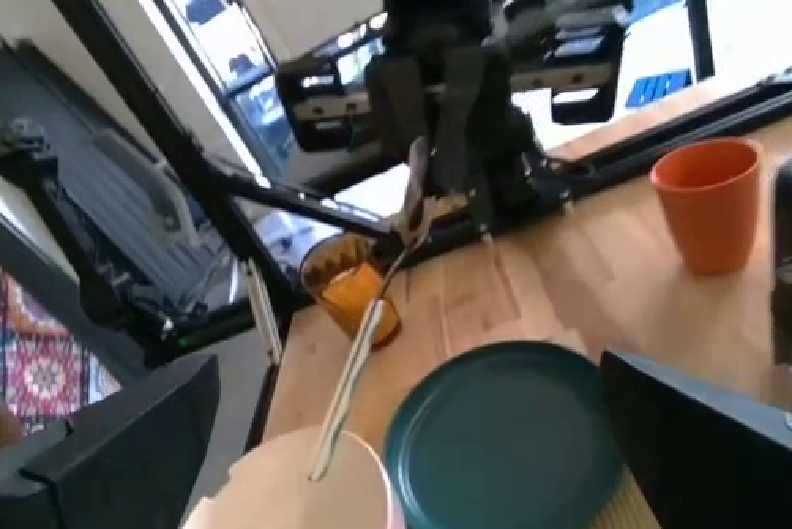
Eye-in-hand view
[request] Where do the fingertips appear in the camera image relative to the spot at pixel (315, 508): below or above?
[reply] above
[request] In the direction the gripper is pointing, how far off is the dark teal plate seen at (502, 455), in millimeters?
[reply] about 247 mm
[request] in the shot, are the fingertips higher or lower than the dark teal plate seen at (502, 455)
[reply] higher
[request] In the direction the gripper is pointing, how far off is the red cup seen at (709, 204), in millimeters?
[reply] about 320 mm
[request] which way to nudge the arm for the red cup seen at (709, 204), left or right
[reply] right
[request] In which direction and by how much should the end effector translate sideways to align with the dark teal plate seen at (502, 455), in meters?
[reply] right 0.10 m
